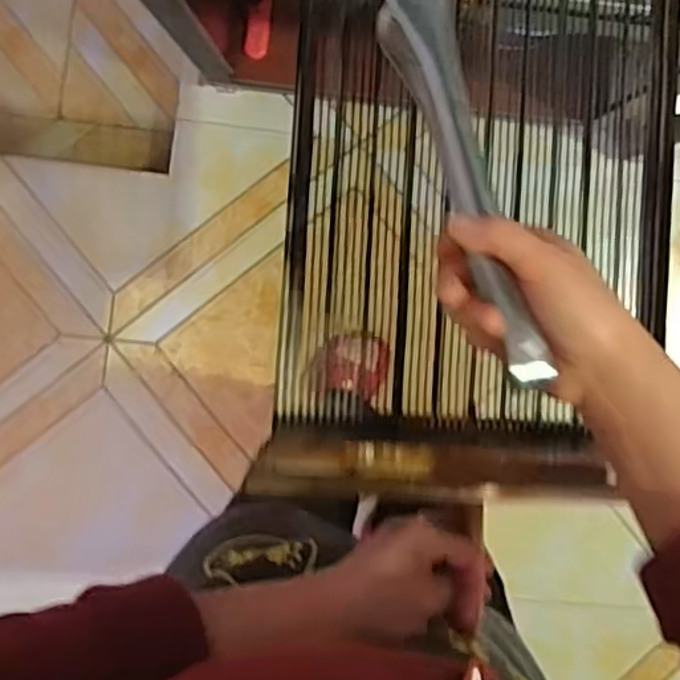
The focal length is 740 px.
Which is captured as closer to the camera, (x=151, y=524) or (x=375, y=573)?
(x=375, y=573)

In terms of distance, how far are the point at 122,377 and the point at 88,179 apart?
336 millimetres

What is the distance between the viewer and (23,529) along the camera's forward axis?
4.275ft

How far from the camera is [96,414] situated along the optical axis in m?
1.305

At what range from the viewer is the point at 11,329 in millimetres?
1307

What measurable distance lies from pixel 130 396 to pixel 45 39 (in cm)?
67.3

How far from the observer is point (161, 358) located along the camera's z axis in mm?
1304

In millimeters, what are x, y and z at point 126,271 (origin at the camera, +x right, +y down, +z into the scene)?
(-353, -126, 1300)

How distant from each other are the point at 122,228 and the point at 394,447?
36.92 inches

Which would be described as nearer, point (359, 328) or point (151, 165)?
point (359, 328)

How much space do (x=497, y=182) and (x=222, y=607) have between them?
1.043 feet

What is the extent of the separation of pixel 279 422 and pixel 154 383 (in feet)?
2.666

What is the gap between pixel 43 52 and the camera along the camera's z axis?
53.57 inches

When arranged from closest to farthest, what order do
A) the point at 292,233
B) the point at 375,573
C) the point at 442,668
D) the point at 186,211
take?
the point at 442,668 < the point at 375,573 < the point at 292,233 < the point at 186,211

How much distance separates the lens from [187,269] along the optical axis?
129.6cm

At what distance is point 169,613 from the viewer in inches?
16.81

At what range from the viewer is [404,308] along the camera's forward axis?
532 millimetres

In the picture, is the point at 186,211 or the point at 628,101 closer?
the point at 628,101

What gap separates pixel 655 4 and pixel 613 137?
0.338 feet

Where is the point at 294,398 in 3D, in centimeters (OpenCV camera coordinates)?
(-2.8, 3.6, 53.3)

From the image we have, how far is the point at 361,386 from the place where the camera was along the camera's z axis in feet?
1.772

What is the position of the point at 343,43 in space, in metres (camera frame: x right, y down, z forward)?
(0.003, -0.211, 0.503)

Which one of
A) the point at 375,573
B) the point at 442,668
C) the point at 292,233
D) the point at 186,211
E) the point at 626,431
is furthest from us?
the point at 186,211
